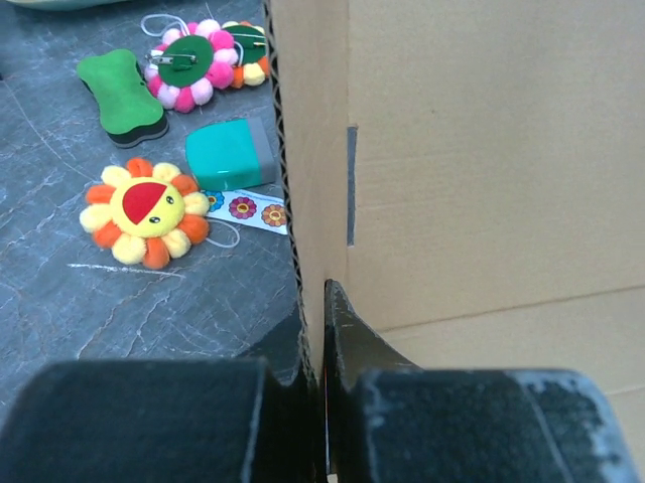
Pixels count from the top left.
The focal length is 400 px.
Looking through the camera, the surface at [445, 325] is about 9.0in away.
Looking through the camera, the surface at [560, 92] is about 7.1in away.
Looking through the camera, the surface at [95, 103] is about 10.9in away.
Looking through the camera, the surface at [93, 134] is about 10.5in away.
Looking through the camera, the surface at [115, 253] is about 8.6in away.
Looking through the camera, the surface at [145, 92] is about 10.4in away.
